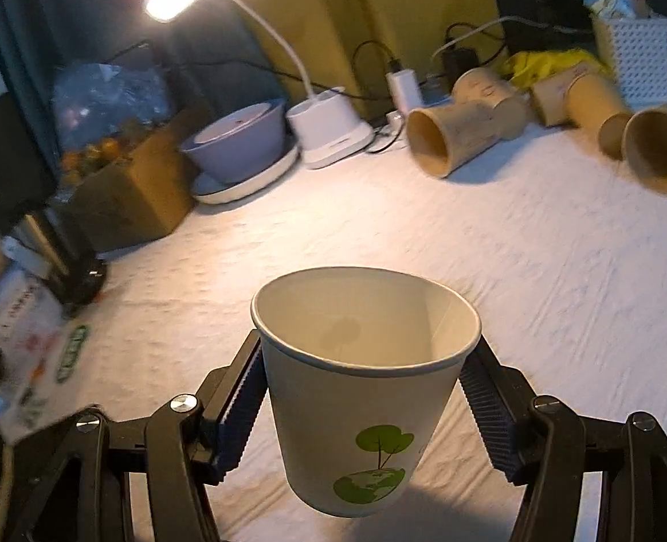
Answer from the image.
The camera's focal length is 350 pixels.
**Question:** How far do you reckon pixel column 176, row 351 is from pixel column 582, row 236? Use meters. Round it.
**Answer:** 0.34

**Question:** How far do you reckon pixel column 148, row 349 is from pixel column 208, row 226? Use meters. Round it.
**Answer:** 0.20

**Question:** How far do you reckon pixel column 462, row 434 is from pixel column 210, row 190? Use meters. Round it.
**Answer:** 0.47

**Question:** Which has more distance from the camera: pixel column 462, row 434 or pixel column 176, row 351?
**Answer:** pixel column 176, row 351

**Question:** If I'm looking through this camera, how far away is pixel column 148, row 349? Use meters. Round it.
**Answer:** 0.30

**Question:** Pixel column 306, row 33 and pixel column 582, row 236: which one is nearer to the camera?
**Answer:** pixel column 582, row 236

